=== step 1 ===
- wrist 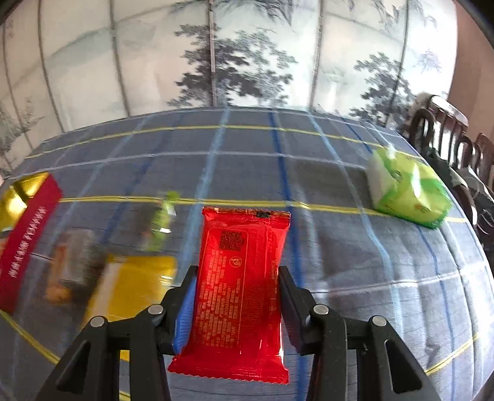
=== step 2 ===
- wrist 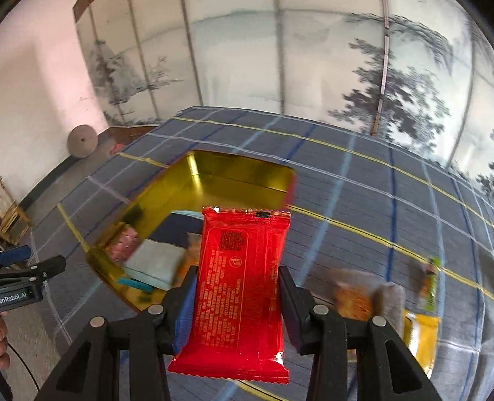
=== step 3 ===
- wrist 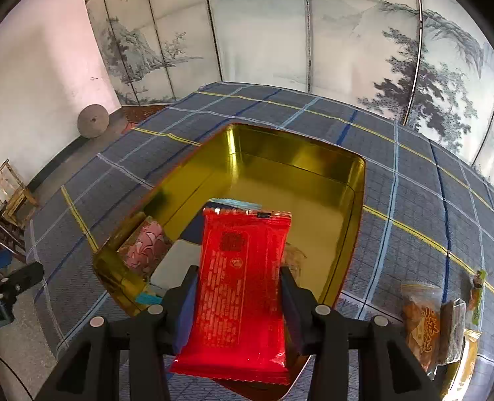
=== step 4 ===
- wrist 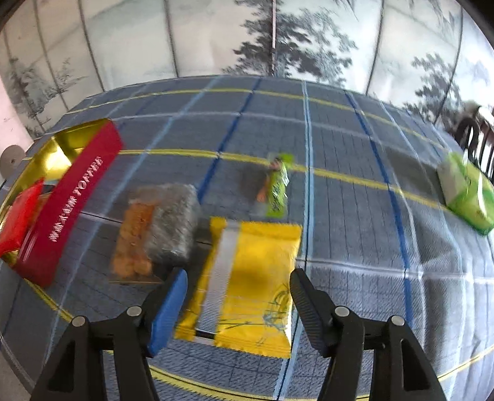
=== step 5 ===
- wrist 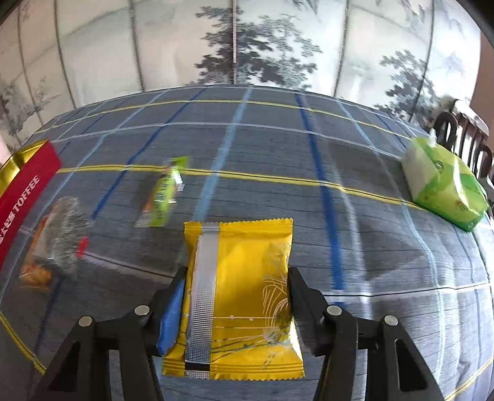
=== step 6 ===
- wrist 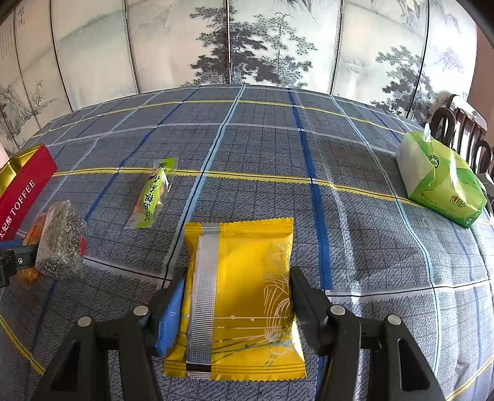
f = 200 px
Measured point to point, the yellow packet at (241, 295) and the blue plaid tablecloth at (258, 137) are 8 in apart.
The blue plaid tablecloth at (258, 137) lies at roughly 10 in from the camera.
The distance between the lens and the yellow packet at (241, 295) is 4 in.
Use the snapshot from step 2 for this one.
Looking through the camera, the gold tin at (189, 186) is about 13 in away.
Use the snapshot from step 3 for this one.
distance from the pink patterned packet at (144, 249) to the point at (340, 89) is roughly 39 in
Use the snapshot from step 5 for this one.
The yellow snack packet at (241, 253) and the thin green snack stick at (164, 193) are 3 in apart.
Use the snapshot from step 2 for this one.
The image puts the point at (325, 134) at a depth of 17 in.
